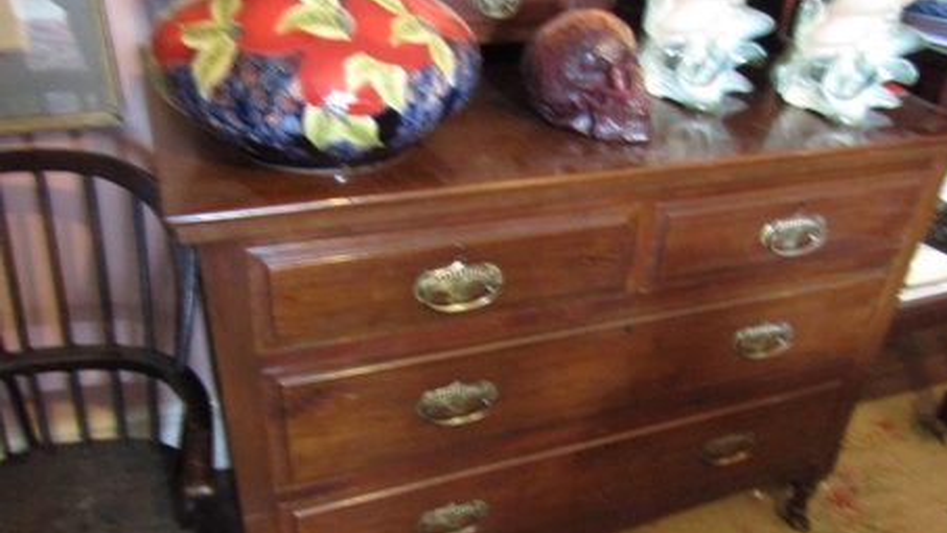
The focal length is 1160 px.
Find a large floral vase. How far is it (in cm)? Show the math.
Location: (314, 53)
Opposite edges: (155, 32), (477, 70)
Size in the image = sqrt((477 - 155)^2 + (70 - 32)^2) = 324 px
True size ≈ 33.9 cm
Distance = focal length * true size / size in the image = 1160 * 33.9 / 324 = 121.4 cm
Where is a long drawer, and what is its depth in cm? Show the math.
Location: (559, 385)
Opposite edges: (274, 444), (868, 318)
Size in the image = sqrt((868 - 274)^2 + (444 - 318)^2) = 607 px
True size ≈ 82.0 cm
Distance = focal length * true size / size in the image = 1160 * 82.0 / 607 = 156.7 cm
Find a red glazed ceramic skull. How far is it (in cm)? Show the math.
Location: (588, 76)
Opposite edges: (546, 24), (640, 141)
Size in the image = sqrt((640 - 546)^2 + (141 - 24)^2) = 150 px
True size ≈ 18.3 cm
Distance = focal length * true size / size in the image = 1160 * 18.3 / 150 = 141.5 cm
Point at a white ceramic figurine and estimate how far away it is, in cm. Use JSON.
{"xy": [853, 19], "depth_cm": 152.9}
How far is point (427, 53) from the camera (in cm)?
123.1
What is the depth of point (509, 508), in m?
1.671
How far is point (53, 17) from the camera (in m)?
1.492
